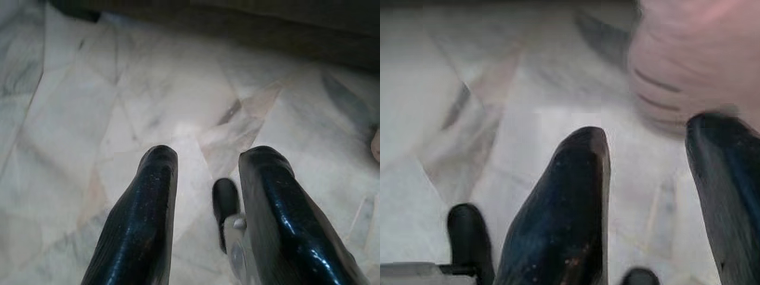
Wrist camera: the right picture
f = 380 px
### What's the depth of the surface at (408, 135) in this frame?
30.8 in from the camera.

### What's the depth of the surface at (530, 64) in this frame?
29.8 in from the camera.

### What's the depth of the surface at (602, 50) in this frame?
28.4 in from the camera.

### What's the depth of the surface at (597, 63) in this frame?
28.2 in from the camera.

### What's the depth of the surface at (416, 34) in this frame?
33.6 in from the camera.

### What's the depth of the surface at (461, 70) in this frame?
31.4 in from the camera.

